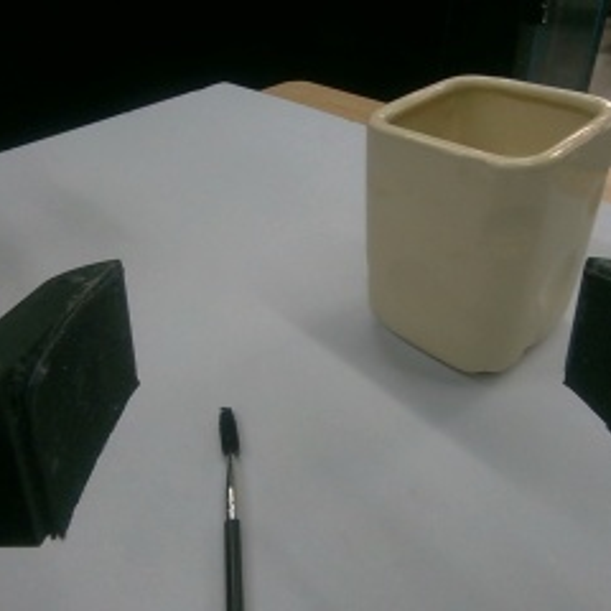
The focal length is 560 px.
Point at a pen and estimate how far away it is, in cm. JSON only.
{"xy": [227, 426], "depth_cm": 23.8}
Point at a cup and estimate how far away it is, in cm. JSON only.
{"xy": [477, 294], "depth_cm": 22.2}
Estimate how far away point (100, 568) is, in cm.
19.6
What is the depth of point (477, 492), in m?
0.209
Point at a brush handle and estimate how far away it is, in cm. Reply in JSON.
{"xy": [232, 528], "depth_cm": 20.1}
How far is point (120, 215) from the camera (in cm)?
40.6
